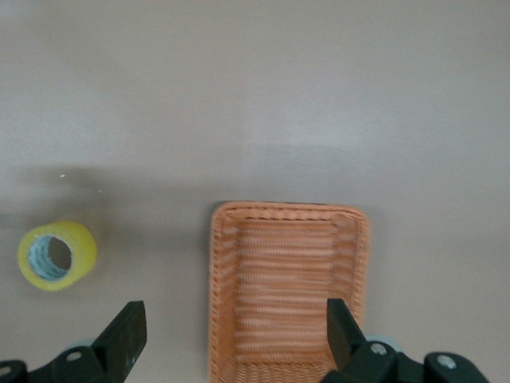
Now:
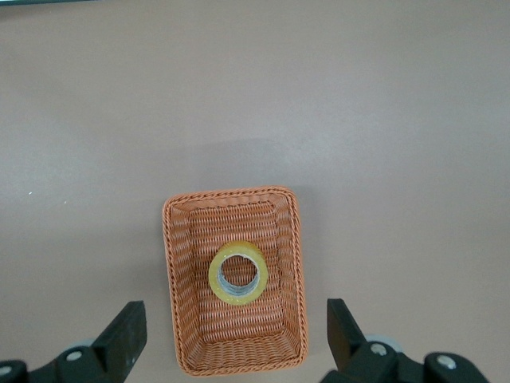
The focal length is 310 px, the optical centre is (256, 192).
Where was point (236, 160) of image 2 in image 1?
[299, 168]
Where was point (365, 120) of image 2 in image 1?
[452, 140]
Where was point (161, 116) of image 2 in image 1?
[220, 107]
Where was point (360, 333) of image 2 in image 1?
on the gripper
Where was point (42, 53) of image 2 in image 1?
[92, 18]
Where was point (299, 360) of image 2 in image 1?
out of view
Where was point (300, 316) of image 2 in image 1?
hidden
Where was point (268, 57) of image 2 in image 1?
[352, 54]
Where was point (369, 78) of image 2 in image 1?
[465, 92]
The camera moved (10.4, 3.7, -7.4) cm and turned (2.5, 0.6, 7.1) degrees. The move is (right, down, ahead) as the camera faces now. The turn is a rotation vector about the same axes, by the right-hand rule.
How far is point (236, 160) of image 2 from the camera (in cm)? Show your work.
Match in image 1: (299, 168)
Lens distortion: small
Without the rotation = (299, 168) rotated by (-2.5, -0.6, -7.1) degrees = (293, 177)
Shift in x = 293 − 236 = 57 px
Pixels from centre = 293 − 256 = 37 px
Depth = (focal length × move right − pixels from centre × move ahead) / shift = (310 × 10.4 − 37 × (-7.4)) / 57 = (3224 − (-273.8)) / 57 = 3497.8 / 57 = 61.4 cm
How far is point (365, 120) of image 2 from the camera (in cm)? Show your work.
Match in image 1: (452, 140)
Lens distortion: small
Without the rotation = (452, 140) rotated by (-2.5, -0.6, -7.1) degrees = (439, 131)
Shift in x = 439 − 365 = 74 px
Pixels from centre = 439 − 256 = 183 px
Depth = (focal length × move right − pixels from centre × move ahead) / shift = (310 × 10.4 − 183 × (-7.4)) / 74 = (3224 − (-1354.2)) / 74 = 4578.2 / 74 = 61.9 cm
